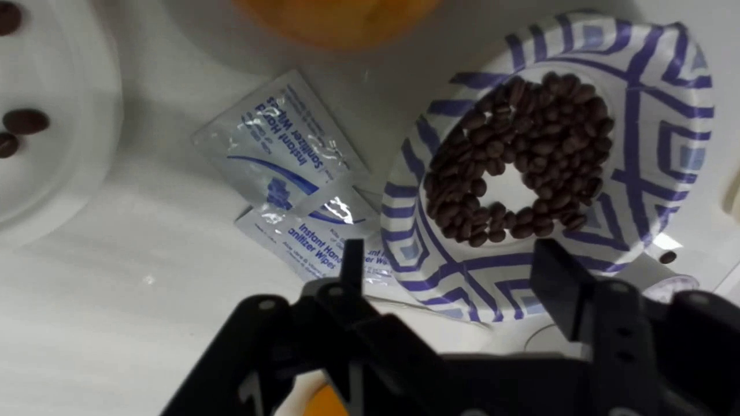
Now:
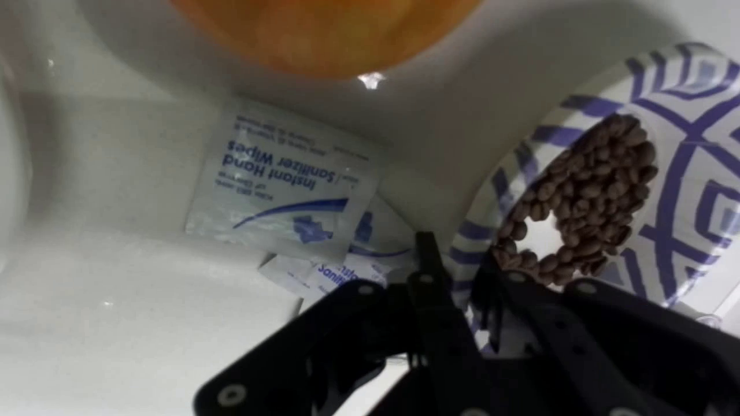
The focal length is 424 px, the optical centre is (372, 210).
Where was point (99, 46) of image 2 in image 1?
[173, 20]
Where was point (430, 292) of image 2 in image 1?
on the gripper
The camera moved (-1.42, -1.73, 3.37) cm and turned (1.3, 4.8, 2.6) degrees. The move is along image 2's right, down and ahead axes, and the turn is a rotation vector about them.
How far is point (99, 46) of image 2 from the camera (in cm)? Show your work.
Same point in image 1: (173, 20)
Lens distortion: small
With the camera's turn undone = (173, 20) rotated by (-1.3, -4.8, -2.6) degrees = (121, 33)
Shift in x = 121 - 99 = 22 px
Pixels from centre = 121 - 372 = -251 px
Depth = (focal length × move right - pixels from centre × move ahead) / shift = (424 × (-1.42) - (-251) × 3.37) / 22 = (-602.08 - (-845.87)) / 22 = 243.79 / 22 = 11.1 cm
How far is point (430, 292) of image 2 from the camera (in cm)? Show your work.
Same point in image 1: it moves with the camera, so can't triangulate
Depth by eye ≈ 12.0 cm
